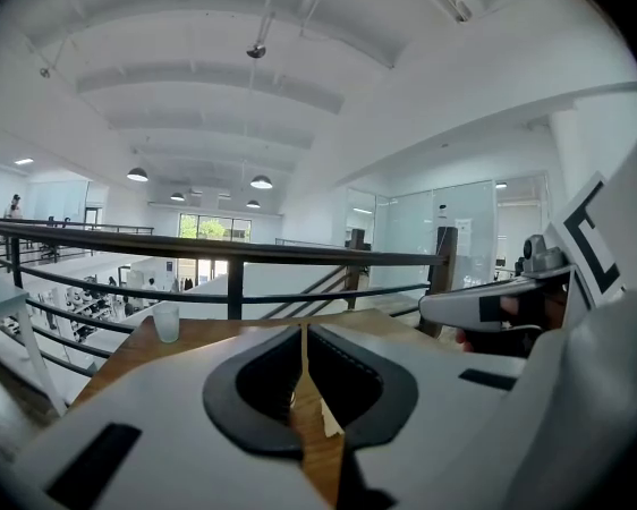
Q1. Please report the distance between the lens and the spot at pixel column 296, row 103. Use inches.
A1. The spot at pixel column 296, row 103 sits about 98.5in away.

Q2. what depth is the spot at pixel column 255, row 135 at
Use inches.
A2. Close to 124.2in.

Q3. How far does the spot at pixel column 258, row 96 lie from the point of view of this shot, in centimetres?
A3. The spot at pixel column 258, row 96 sits about 221.7cm away.

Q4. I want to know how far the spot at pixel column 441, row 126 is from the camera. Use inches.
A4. Approximately 49.7in.

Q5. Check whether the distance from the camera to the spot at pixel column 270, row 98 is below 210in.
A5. Yep

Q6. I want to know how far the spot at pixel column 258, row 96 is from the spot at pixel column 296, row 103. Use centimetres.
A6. About 70.6cm, straight-line.

